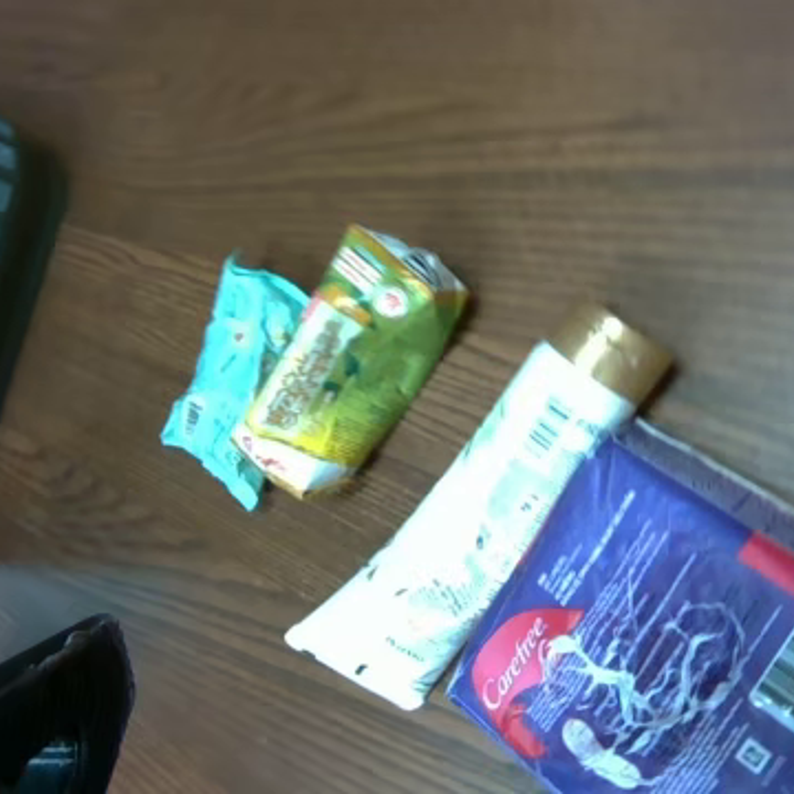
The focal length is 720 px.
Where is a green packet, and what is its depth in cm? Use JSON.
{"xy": [382, 312], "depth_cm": 32.2}
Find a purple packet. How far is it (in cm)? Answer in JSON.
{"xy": [642, 664], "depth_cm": 24.2}
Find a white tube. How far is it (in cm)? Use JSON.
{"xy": [387, 629], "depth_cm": 31.2}
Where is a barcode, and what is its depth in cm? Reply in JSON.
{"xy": [790, 684], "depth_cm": 22.4}
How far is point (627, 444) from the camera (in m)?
0.266
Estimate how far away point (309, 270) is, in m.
0.419
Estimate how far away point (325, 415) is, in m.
0.353
